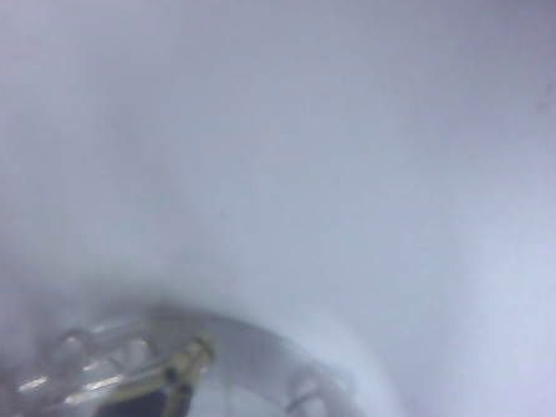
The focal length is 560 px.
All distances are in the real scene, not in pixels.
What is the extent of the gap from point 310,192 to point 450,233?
0.103 feet

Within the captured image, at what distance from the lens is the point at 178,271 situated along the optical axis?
0.112m

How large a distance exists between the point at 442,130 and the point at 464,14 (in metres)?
0.022

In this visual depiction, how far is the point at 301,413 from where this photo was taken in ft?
0.367

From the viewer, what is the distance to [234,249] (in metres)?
0.112

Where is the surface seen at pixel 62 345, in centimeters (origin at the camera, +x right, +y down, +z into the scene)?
(-4.2, 2.7, 11.1)

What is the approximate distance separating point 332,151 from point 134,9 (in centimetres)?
4.5

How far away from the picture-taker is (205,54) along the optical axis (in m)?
0.107

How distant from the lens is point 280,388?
112mm

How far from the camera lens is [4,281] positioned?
108 millimetres

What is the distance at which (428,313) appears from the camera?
11.9 cm

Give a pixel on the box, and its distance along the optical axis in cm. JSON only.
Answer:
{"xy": [310, 397], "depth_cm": 11.4}

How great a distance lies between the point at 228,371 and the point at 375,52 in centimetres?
6.8

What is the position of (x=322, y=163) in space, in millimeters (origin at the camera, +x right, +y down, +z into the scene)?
(9, -9, 112)

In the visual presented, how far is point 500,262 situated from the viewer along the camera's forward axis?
12.0cm
